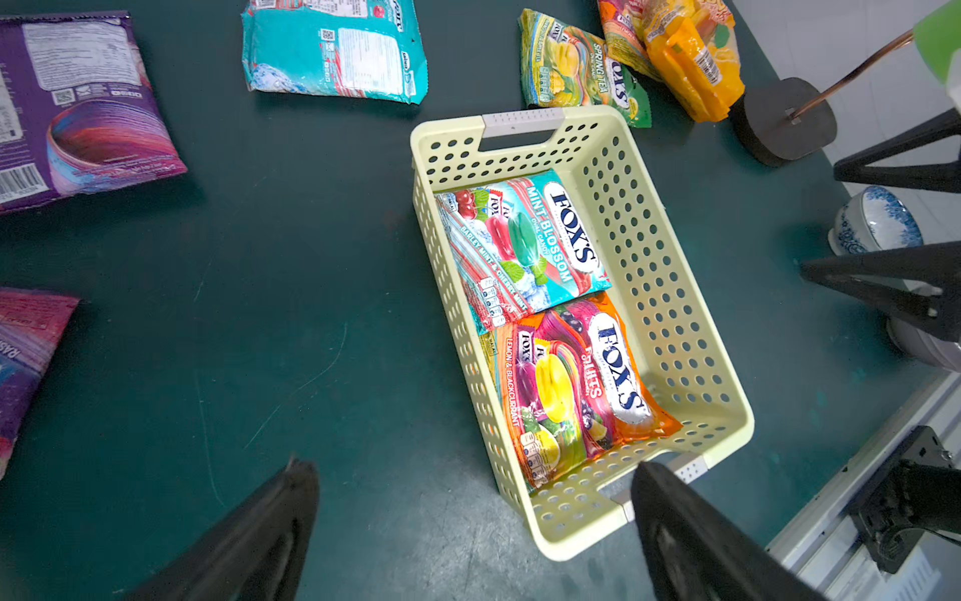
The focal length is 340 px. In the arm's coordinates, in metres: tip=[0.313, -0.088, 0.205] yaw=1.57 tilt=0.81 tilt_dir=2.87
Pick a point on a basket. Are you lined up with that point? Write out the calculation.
Basket: at (568, 514)
Going straight down, the gripper lands at: (409, 432)
Gap right in the picture ≈ 0.102 m
Gap up in the picture ≈ -0.047 m
Picture right, in the arm's axes = (cos(yaw), sin(yaw)) = (cos(1.57), sin(1.57)) = (0.001, 1.000)
Picture up, in the arm's axes = (-sin(yaw), cos(yaw)) = (-1.000, 0.001)
Move = gap right × picture right + gap up × picture up = 0.102 × (0.001, 1.000) + (-0.047) × (-1.000, 0.001) = (0.047, 0.102) m
Target = tip + move = (0.313, -0.088) + (0.047, 0.102) = (0.360, 0.014) m
Length of the move = √(0.047² + 0.102²) = 0.112 m
Lined up (within 0.02 m)? 0.112 ≥ 0.02, so no
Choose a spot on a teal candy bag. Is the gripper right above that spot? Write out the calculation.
Teal candy bag: at (318, 46)
Going straight down, the gripper lands at: (409, 432)
Gap right in the picture ≈ -0.106 m
Gap up in the picture ≈ 0.322 m
Picture right, in the arm's axes = (cos(yaw), sin(yaw)) = (cos(1.57), sin(1.57)) = (0.001, 1.000)
Picture up, in the arm's axes = (-sin(yaw), cos(yaw)) = (-1.000, 0.001)
Move = gap right × picture right + gap up × picture up = -0.106 × (0.001, 1.000) + 0.322 × (-1.000, 0.001) = (-0.322, -0.106) m
Target = tip + move = (0.313, -0.088) + (-0.322, -0.106) = (-0.009, -0.194) m
Length of the move = √((-0.322)² + (-0.106)²) = 0.339 m
Lined up (within 0.02 m)? 0.339 ≥ 0.02, so no
